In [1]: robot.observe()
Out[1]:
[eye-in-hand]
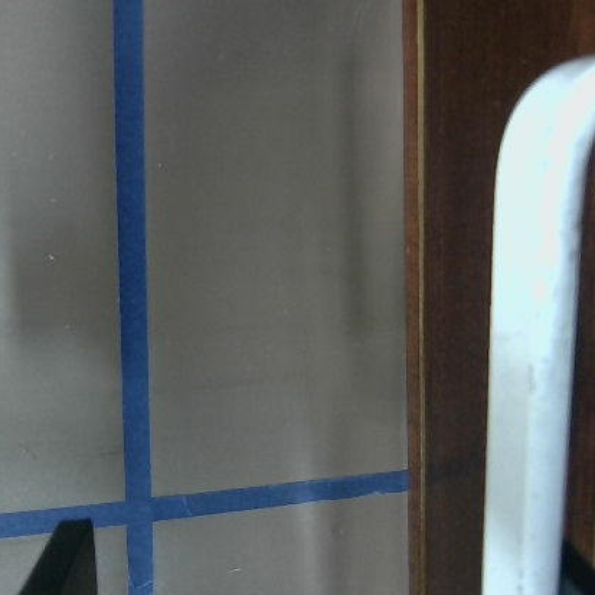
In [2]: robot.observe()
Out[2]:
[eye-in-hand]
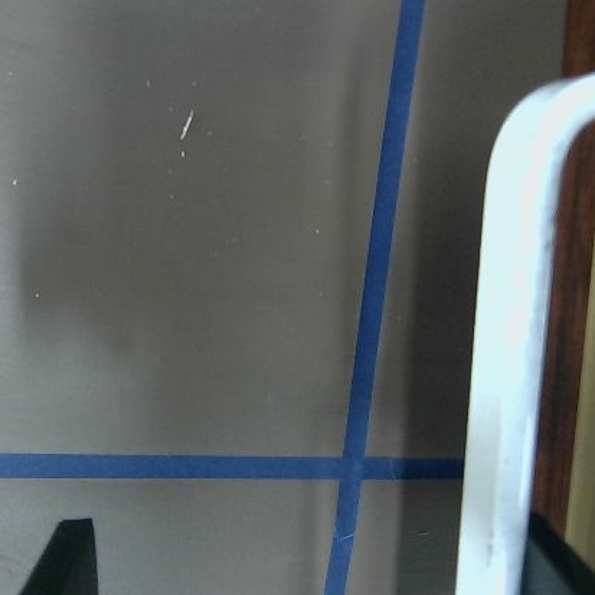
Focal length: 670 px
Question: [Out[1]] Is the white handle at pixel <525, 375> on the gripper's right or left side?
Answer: right

